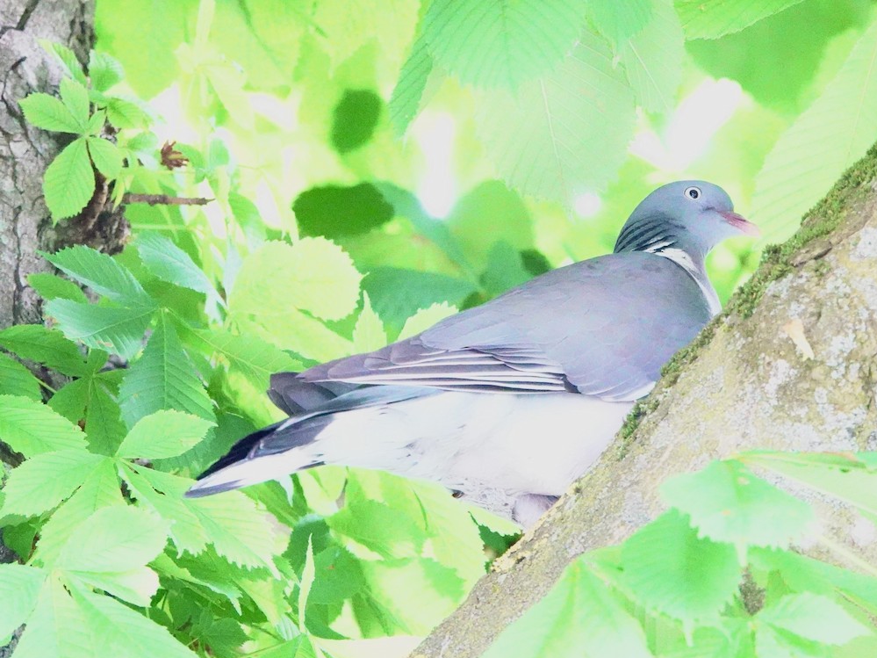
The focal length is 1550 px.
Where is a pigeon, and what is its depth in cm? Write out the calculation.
Position in the image: (506, 374)
Endpoints: (190, 496), (755, 231)
Apparent span = sqrt((755 - 190)^2 + (496 - 231)^2) = 624 px
Actual span: about 39.0 cm
Depth = focal length * actual span / apparent span = 1550 * 39.0 / 624 = 96.9 cm
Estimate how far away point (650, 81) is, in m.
0.871
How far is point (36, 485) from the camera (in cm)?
77.5
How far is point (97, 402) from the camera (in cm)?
95.5
